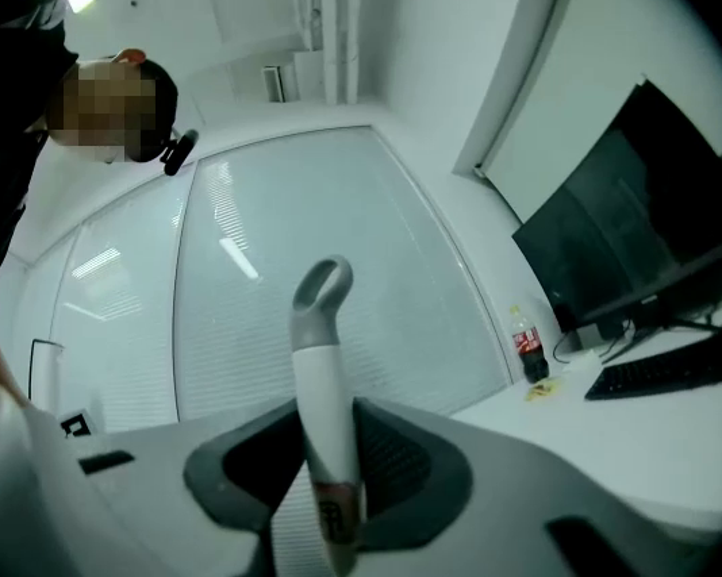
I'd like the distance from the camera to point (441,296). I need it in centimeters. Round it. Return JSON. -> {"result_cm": 74}
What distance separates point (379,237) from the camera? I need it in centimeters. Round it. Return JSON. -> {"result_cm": 81}
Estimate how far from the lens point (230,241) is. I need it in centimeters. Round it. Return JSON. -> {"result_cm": 74}
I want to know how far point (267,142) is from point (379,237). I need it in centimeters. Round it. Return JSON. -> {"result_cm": 98}
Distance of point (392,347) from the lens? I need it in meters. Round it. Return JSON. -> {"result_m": 0.64}
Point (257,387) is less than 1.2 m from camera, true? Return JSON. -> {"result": true}
